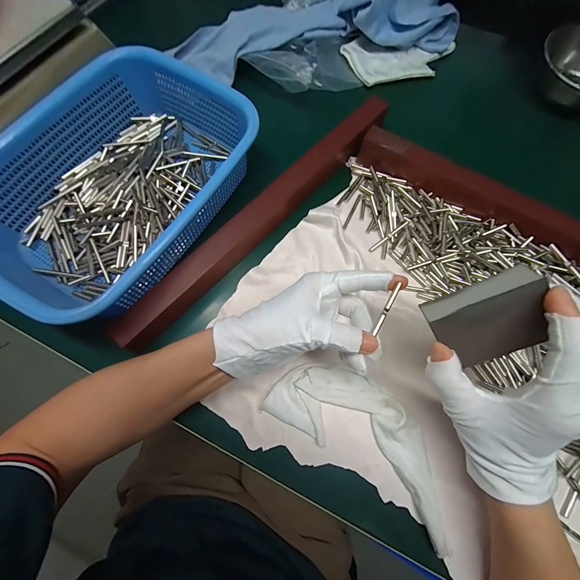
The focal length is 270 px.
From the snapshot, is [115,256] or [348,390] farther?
[115,256]

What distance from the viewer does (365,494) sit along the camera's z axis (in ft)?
0.828

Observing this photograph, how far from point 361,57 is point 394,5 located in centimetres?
6.9

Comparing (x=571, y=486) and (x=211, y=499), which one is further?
(x=211, y=499)

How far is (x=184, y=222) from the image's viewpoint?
247 mm

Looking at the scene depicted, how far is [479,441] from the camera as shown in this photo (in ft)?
0.605

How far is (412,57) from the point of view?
40.5 centimetres

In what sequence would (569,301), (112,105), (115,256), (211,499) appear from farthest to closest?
1. (211,499)
2. (112,105)
3. (115,256)
4. (569,301)

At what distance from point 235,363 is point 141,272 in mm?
113

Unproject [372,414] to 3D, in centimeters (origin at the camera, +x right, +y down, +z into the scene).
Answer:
(7.9, 11.9, 26.1)

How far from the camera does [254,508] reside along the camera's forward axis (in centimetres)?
37.2

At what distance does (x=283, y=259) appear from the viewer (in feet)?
1.024

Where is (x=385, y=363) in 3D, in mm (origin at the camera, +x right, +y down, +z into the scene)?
(96, 75, 277)

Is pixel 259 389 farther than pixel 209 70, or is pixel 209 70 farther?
pixel 209 70

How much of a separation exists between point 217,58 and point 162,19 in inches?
8.35

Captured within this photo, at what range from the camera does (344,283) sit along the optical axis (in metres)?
0.219

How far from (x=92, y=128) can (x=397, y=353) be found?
0.426 metres

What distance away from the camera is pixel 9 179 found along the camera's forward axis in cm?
27.9

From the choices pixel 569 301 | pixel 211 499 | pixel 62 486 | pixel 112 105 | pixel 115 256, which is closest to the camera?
pixel 569 301

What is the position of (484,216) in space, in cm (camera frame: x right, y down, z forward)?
(22.1, -8.4, 31.2)

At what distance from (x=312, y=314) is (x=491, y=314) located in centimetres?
11.5

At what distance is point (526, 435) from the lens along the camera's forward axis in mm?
166

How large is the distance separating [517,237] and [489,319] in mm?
189
